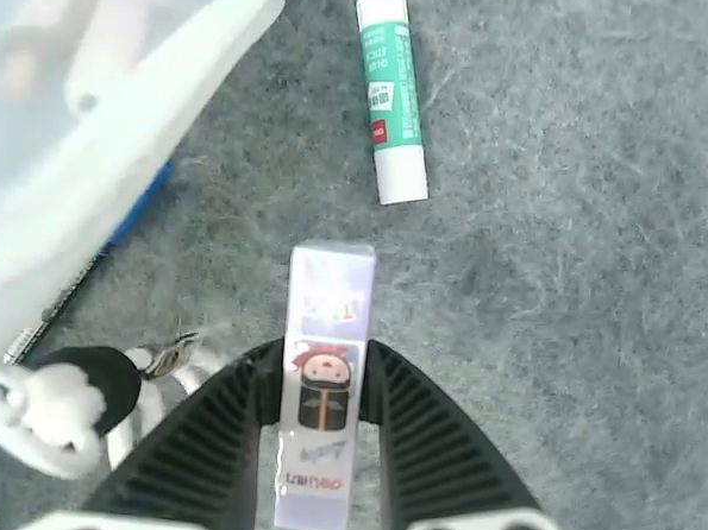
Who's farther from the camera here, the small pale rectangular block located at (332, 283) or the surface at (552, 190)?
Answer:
The surface at (552, 190).
